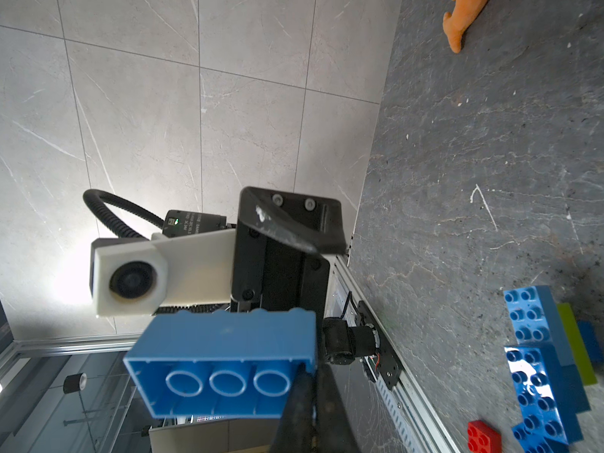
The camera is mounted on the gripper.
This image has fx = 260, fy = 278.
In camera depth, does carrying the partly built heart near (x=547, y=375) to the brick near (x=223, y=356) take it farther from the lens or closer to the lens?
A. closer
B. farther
A
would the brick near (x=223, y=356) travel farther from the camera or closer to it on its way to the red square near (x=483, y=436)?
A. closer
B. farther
B
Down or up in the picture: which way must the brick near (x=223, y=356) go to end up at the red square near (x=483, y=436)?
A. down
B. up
A
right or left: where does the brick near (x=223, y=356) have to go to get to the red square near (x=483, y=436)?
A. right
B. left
A
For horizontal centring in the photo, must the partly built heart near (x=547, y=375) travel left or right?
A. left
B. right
A
